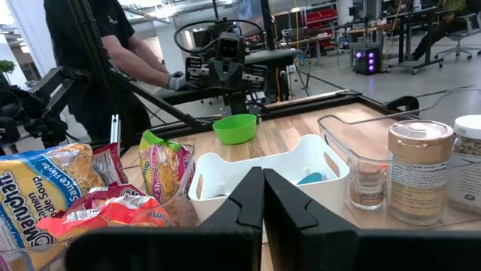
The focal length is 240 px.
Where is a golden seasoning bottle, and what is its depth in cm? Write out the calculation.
Position in the image: (416, 173)
Edges: (420, 224), (421, 120)
Size in the image = sqrt((421 - 420)^2 + (224 - 120)^2) = 104 px
True size: about 12.5 cm
Depth = focal length * true size / size in the image = 240 * 12.5 / 104 = 28.8 cm
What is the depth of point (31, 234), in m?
0.29
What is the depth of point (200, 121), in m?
0.77
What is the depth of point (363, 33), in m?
4.27
